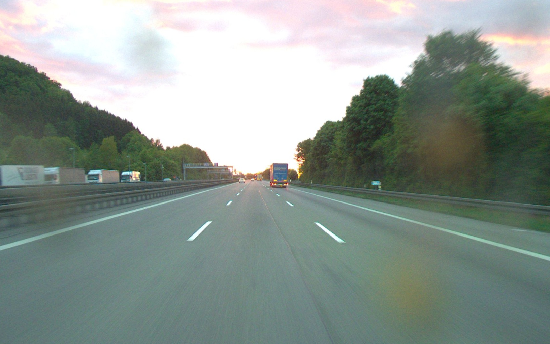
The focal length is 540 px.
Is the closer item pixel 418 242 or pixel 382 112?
pixel 418 242

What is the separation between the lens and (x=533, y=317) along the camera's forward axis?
6354mm

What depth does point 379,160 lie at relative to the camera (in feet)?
195

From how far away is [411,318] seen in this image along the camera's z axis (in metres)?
6.19

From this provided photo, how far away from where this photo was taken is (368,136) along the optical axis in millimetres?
61718

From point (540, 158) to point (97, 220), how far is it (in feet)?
68.6

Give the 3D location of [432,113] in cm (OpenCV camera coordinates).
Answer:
(1189, -423, 4131)

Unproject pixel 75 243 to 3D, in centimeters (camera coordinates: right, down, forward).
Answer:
(-467, 159, 1268)

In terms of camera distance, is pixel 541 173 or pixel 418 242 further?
pixel 541 173

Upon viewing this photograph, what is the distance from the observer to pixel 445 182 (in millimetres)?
38513

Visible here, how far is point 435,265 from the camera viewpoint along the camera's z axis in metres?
10.1

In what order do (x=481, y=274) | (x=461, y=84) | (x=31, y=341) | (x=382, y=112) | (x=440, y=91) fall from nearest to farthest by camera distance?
(x=31, y=341), (x=481, y=274), (x=461, y=84), (x=440, y=91), (x=382, y=112)

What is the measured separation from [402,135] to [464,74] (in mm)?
12478

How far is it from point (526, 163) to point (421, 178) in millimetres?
15475

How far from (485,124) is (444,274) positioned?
2546 cm

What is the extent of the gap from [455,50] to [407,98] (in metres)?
4.79

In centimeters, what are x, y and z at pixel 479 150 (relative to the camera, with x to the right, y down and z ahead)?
(1257, -128, 3362)

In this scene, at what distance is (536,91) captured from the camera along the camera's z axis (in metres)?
35.6

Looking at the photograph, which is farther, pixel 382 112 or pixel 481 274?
pixel 382 112

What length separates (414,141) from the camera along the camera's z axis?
48552 mm

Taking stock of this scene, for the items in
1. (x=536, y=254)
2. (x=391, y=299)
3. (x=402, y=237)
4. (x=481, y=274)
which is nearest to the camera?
(x=391, y=299)

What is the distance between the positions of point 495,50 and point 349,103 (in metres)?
28.2

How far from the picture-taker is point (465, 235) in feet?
51.9
